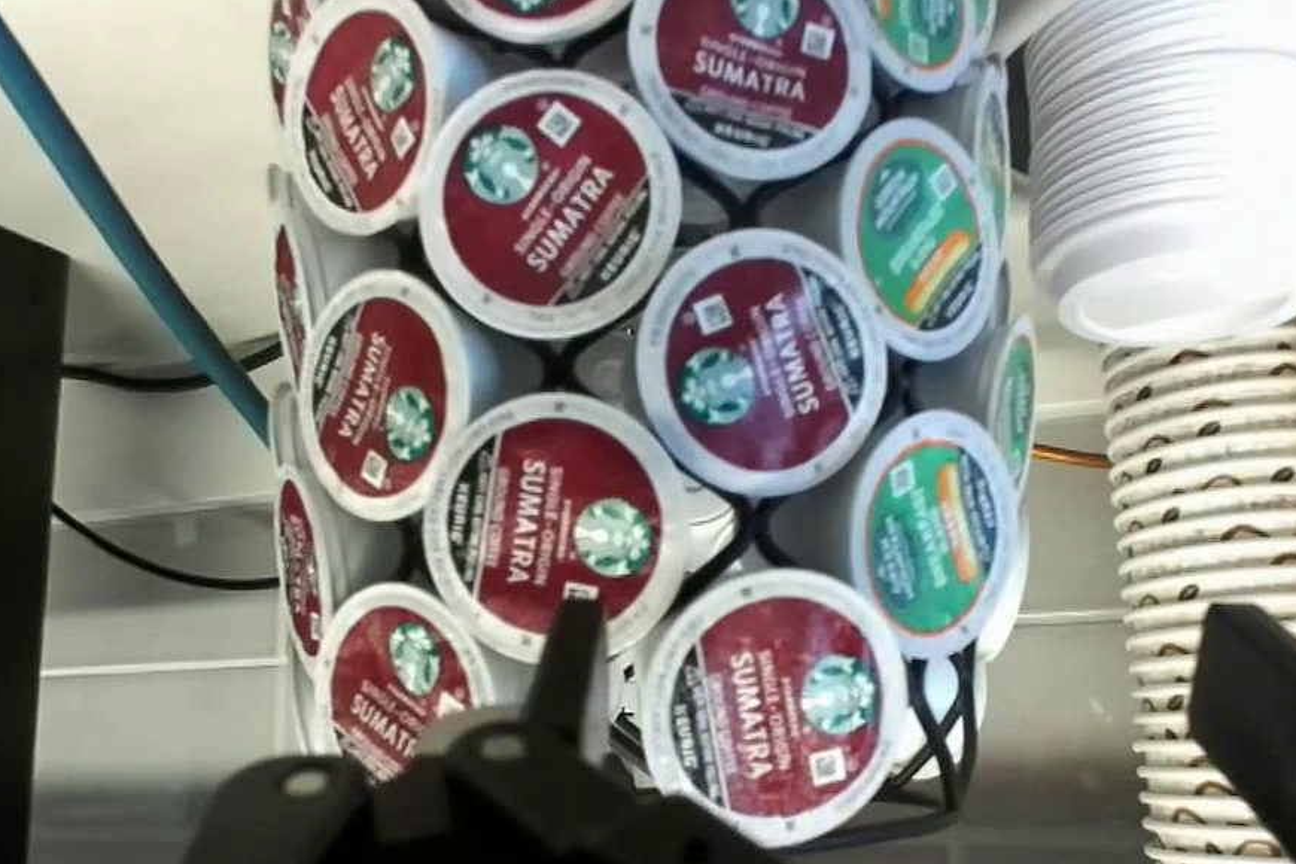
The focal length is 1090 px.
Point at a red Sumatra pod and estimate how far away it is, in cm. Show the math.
Pixel: (779, 709)
Edges: (660, 637), (892, 762)
Size in pixels = √((892 - 660)² + (762 - 637)²) = 264 px
True size ≈ 4.9 cm
Depth = focal length · true size / size in pixels = 1090 · 4.9 / 264 = 20.2 cm
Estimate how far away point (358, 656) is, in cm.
22.2
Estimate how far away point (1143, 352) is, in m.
0.407
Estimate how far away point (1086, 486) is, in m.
0.538
